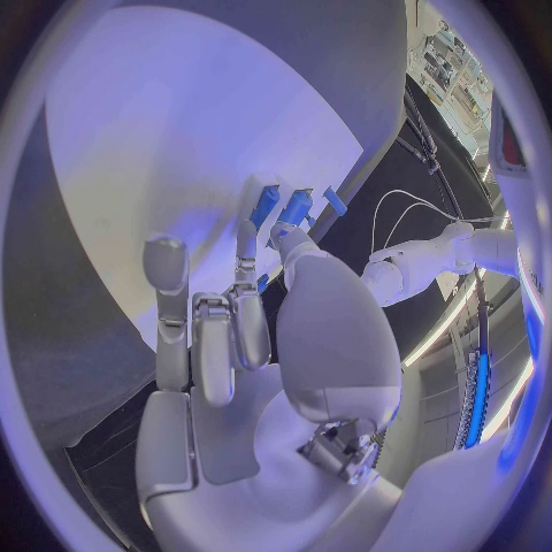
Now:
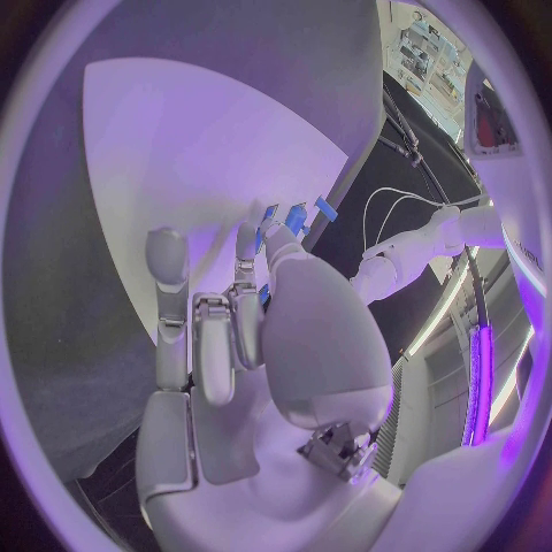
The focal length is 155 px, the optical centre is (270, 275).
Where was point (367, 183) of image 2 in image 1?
[380, 182]
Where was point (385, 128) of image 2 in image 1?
[404, 129]
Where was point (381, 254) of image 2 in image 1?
[388, 259]
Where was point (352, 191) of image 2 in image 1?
[364, 189]
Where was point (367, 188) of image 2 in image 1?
[380, 187]
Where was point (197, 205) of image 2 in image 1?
[173, 174]
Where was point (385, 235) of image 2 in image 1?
[395, 240]
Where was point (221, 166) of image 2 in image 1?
[204, 128]
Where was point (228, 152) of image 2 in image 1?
[213, 111]
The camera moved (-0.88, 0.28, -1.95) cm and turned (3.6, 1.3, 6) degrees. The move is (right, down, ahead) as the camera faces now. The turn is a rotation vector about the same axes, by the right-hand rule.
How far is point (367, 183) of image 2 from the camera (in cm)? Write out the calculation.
In image 1: (380, 182)
Lens distortion: too large to triangulate
Estimated depth ≈ 57.1 cm
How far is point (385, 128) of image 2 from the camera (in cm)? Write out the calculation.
In image 1: (404, 129)
Lens distortion: too large to triangulate
Estimated depth ≈ 45.8 cm
